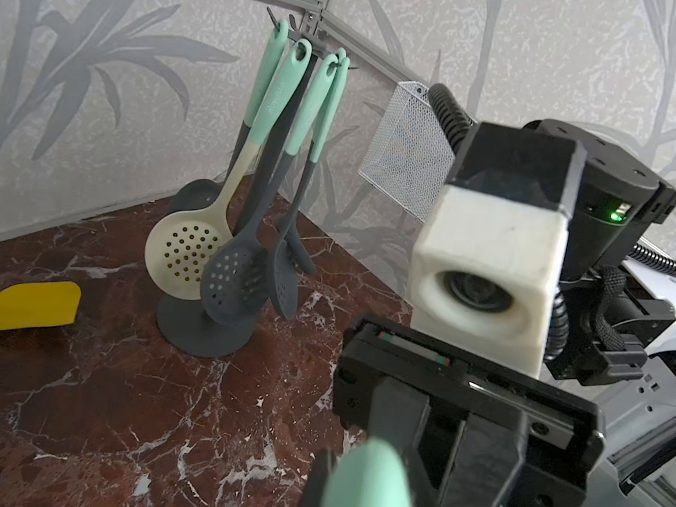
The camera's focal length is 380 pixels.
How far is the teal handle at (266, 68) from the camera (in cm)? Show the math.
Physical size: about 11.3 cm
Edges: (244, 124), (286, 19)
Size in the image = sqrt((286 - 244)^2 + (124 - 19)^2) = 113 px
Distance from the camera = focal length * physical size / size in the image = 380 * 11.3 / 113 = 38.0 cm
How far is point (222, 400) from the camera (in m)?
0.509
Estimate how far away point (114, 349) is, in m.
0.488
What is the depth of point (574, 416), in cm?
13.7
